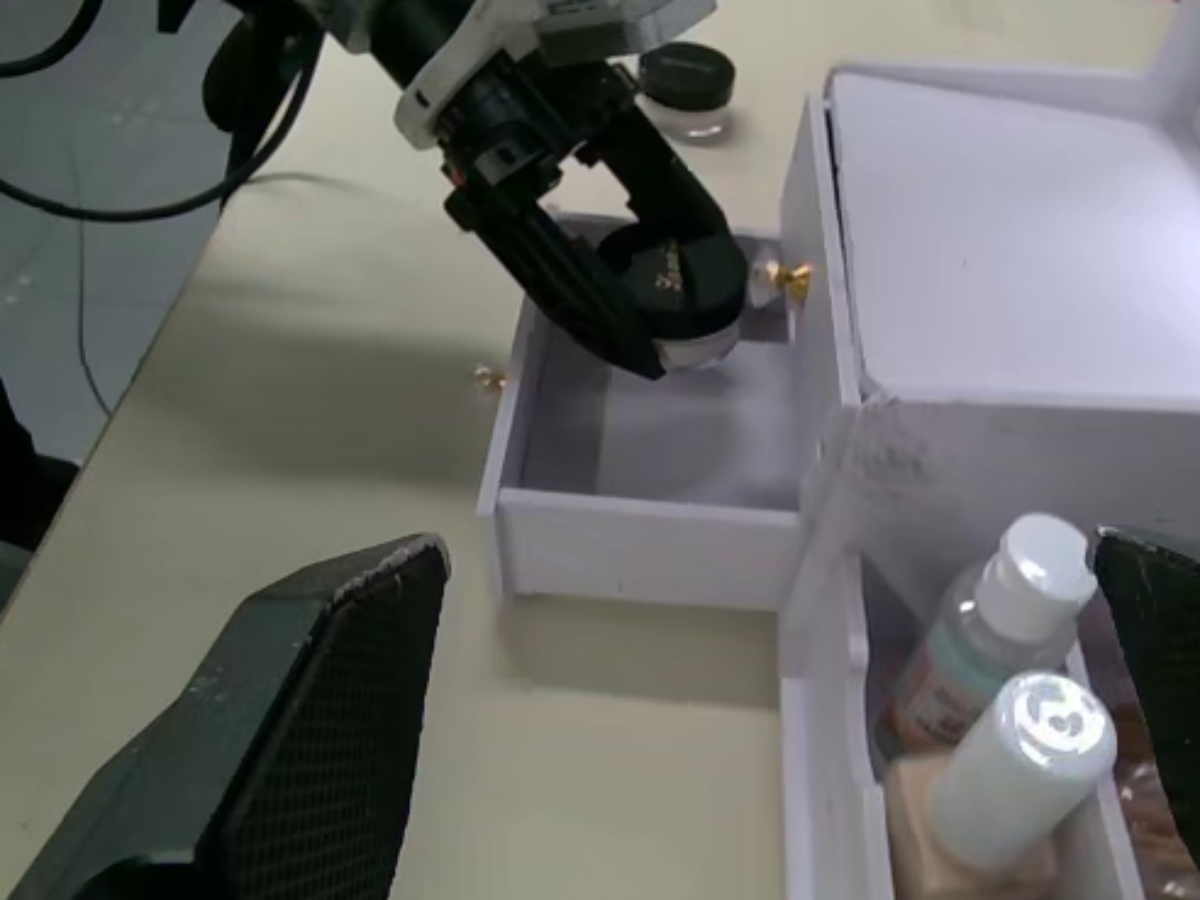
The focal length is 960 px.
Can you estimate how wide the white cap at (1037,581) actually is? [centimetres] Just the number. 2.1
How far from the beige bottle at (976,810) is the white cap at (1037,581)? [centimetres] Just the number. 5.0
what depth is the beige bottle at (976,810) at
[centimetres] Just the number. 19.5
